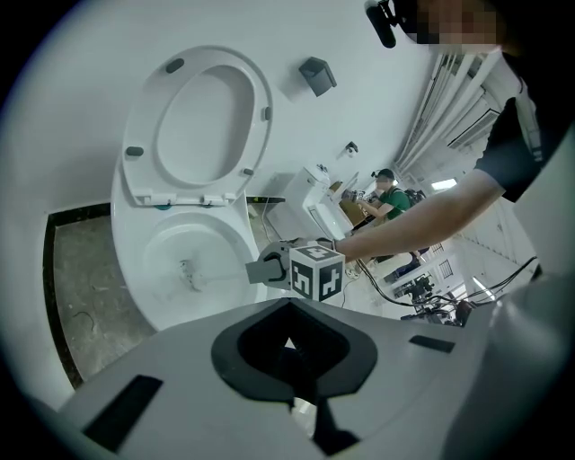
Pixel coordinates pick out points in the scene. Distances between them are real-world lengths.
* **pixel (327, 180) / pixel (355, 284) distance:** 1.795 metres
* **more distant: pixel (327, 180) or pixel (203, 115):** Pixel (327, 180)
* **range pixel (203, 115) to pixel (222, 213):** 0.307 metres
